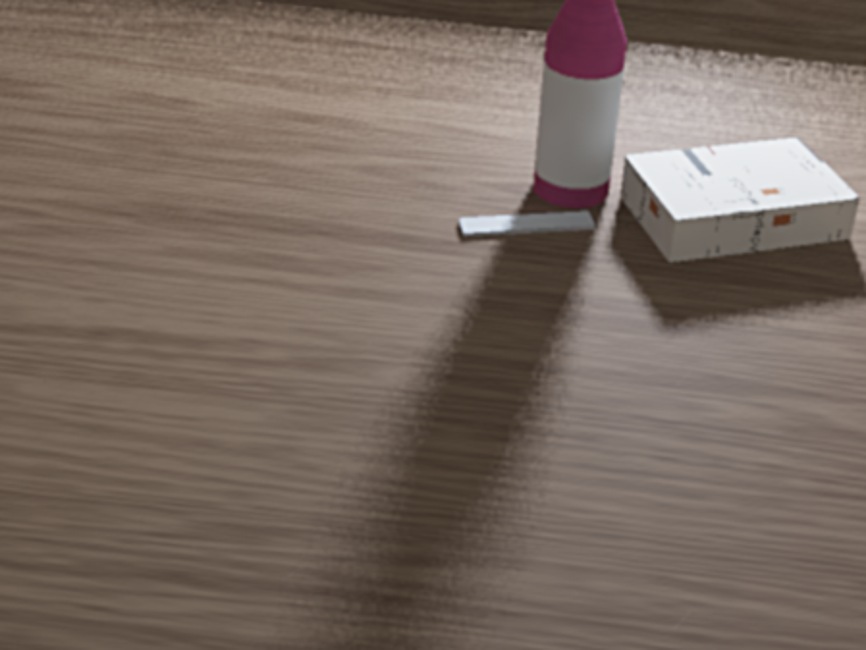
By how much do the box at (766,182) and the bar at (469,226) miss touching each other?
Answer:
Approx. 1.2 inches
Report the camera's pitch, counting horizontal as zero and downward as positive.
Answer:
Approx. 36°
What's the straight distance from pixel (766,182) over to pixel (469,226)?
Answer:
Approx. 7.6 inches
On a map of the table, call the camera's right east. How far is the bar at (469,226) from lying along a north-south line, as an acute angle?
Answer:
Approx. 79°
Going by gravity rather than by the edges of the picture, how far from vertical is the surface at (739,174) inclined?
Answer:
Approx. 90°
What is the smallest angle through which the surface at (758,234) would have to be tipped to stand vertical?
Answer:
Approx. 0°
